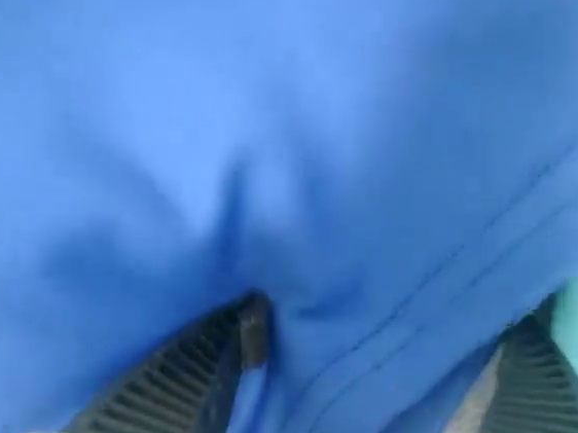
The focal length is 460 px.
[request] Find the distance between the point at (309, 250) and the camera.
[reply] 11.6 cm.
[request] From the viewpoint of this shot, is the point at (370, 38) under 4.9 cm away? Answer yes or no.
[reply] No.
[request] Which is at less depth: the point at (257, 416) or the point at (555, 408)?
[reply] The point at (555, 408).
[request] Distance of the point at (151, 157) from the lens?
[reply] 11.4 cm.
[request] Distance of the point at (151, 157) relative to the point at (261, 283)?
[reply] 4.3 cm.
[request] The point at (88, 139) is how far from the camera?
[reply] 11.4 cm.
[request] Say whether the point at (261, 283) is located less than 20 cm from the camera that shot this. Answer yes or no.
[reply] Yes.
